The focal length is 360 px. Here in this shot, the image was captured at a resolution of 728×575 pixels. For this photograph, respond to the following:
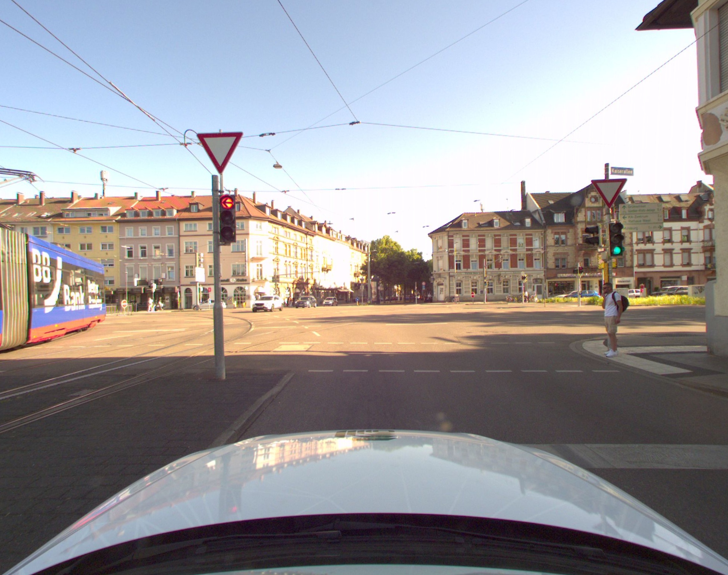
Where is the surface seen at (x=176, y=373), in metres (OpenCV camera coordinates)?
(-3.55, 1.60, 6.82)

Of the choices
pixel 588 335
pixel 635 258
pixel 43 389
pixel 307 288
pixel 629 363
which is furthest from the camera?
pixel 307 288

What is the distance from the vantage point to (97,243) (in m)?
58.0

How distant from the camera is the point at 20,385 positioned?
6015 mm

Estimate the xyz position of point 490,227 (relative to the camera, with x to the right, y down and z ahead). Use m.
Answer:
(19.94, -9.42, 57.84)

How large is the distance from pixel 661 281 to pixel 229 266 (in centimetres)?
6802

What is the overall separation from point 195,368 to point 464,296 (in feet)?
177

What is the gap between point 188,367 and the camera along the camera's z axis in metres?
7.33

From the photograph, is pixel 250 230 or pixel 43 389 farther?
pixel 250 230

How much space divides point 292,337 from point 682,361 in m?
9.93

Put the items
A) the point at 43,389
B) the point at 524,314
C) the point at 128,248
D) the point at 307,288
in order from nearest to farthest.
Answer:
1. the point at 43,389
2. the point at 524,314
3. the point at 128,248
4. the point at 307,288

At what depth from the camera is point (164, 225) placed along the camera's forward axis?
58.1 metres

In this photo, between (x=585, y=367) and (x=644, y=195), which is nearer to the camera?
(x=585, y=367)

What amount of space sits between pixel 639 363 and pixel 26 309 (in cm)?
1496

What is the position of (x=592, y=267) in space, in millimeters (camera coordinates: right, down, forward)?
(34838, -3018, 56055)

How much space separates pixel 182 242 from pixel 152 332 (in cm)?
4873

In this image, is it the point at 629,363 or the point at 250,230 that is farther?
the point at 250,230

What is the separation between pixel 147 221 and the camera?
58.0m

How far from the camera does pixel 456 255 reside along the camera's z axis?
2274 inches

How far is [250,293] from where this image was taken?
190 feet

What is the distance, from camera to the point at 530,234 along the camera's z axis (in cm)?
5780

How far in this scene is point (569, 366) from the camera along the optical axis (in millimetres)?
7346

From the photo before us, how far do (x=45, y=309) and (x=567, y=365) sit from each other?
1409 centimetres
